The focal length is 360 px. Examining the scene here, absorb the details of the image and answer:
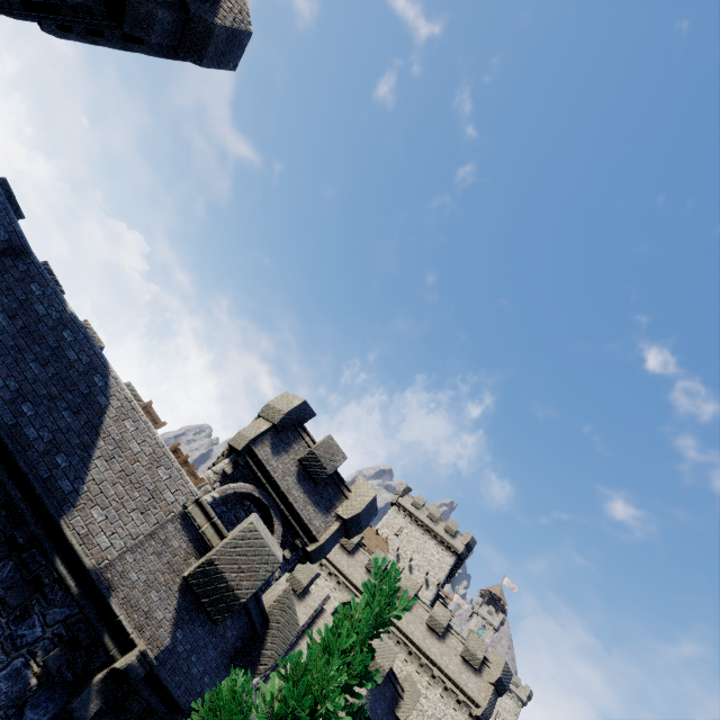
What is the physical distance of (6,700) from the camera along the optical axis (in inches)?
267

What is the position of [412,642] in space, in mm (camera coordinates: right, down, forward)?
(3880, 20987, 26703)

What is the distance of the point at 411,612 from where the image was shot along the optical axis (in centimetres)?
2819

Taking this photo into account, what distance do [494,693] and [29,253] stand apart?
3530 cm

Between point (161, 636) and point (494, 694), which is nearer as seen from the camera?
point (161, 636)

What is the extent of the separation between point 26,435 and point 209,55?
36.4 ft

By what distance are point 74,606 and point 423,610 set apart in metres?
27.6

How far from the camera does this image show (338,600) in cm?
2855

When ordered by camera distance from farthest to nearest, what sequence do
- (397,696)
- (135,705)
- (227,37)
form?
(397,696), (227,37), (135,705)

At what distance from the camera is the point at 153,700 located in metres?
8.13

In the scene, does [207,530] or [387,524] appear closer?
[207,530]

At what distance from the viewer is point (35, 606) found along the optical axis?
24.5 feet

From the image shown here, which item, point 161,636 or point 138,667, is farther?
point 161,636

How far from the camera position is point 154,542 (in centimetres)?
853

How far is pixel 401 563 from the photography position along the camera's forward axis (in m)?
43.1

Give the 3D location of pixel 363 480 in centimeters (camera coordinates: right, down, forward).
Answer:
(18, 561, 1669)

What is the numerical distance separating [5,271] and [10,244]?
79 cm

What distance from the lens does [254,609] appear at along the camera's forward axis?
9.74m

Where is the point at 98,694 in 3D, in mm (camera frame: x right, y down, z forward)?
(-5208, 6664, 7168)

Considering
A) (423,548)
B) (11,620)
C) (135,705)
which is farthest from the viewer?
(423,548)

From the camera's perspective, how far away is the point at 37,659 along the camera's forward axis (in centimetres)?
718

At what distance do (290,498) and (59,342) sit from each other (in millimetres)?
9504

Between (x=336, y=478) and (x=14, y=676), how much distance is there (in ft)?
35.3
